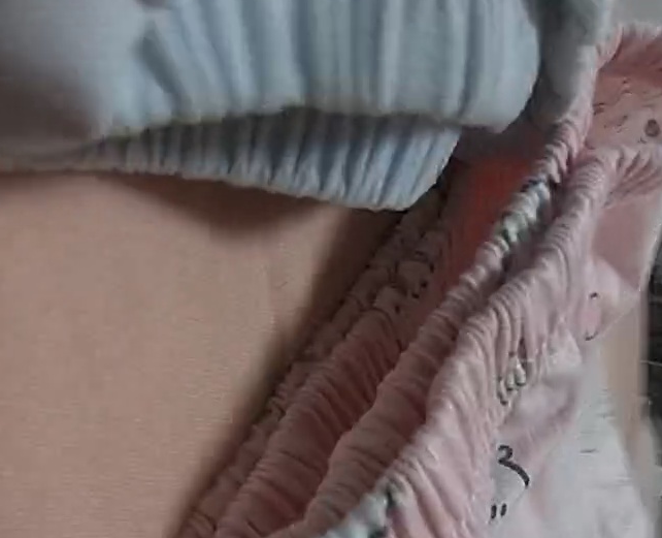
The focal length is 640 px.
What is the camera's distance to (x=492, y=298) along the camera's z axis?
0.326 ft

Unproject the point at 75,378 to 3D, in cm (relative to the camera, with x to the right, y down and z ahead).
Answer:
(-3.8, 1.5, 8.7)

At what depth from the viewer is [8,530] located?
74 millimetres

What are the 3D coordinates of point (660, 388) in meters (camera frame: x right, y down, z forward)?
(1.214, 0.386, 2.048)

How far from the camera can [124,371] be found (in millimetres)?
95

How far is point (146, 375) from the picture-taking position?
99mm

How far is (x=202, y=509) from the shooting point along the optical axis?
10.4 centimetres

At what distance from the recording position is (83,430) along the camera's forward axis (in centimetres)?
8.7

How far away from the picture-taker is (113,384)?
93 mm

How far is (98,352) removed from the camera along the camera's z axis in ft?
0.30

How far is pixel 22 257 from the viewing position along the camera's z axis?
0.08 metres
